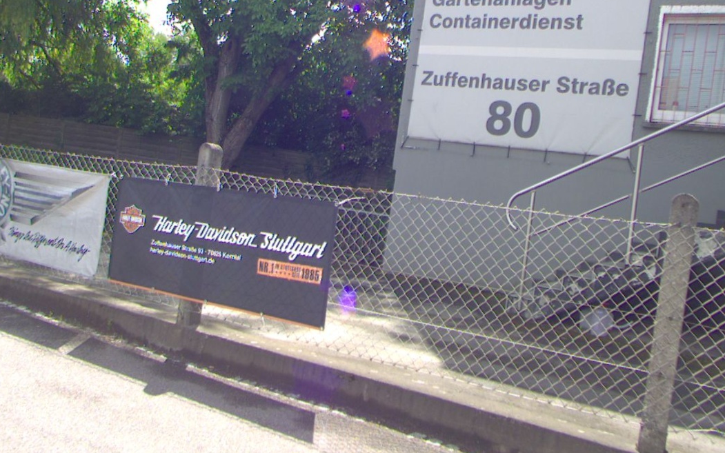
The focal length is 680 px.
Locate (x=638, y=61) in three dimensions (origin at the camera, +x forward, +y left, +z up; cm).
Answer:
(844, -339, 197)

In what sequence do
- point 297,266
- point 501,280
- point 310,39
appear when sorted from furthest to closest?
1. point 310,39
2. point 501,280
3. point 297,266

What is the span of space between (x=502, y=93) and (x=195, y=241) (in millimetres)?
5688

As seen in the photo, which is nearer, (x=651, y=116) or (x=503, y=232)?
(x=651, y=116)

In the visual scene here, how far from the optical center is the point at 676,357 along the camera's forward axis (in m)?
6.51

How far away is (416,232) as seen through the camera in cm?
974

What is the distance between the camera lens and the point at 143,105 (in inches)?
675

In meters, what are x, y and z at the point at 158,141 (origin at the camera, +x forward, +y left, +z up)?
(17.95, 5.49, 2.19)

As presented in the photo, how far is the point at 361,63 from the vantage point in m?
14.7

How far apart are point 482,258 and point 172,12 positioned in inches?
418

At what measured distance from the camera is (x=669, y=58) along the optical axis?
8524 millimetres

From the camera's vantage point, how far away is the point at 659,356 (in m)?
6.54

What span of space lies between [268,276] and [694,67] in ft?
20.7

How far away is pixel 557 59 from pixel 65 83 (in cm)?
1719

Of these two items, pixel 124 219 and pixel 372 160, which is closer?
pixel 124 219

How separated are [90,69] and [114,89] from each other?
12.5 feet

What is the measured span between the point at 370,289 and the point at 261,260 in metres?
3.78

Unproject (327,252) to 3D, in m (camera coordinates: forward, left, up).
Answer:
(4.36, 0.23, -0.16)

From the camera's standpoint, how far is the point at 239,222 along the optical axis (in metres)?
4.69

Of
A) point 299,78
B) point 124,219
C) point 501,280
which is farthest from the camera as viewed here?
point 299,78

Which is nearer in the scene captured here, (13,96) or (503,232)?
(503,232)

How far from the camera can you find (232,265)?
184 inches

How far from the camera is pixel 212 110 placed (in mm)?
16264
